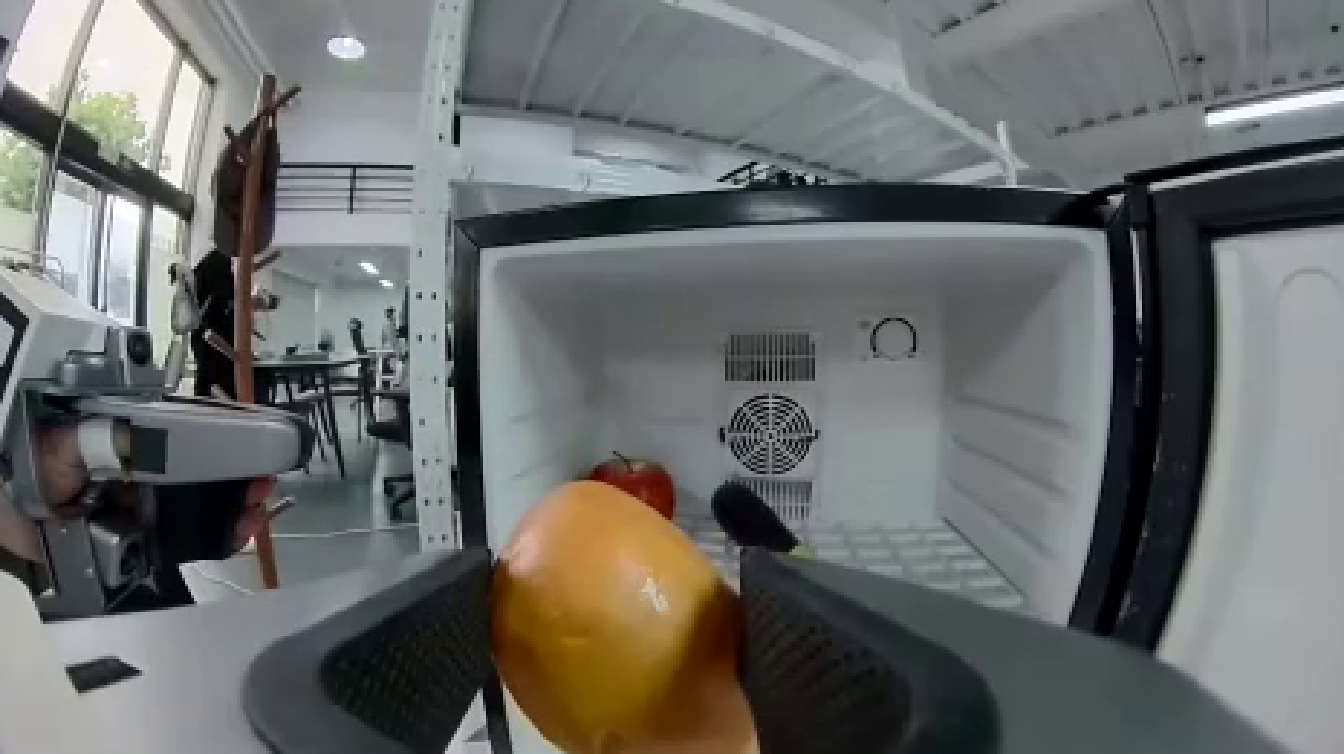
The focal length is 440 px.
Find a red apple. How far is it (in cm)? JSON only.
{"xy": [634, 481], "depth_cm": 34.1}
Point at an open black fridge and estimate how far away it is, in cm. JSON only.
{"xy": [553, 319], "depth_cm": 35.0}
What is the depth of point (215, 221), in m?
0.643
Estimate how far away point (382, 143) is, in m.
5.640
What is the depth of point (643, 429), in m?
0.458
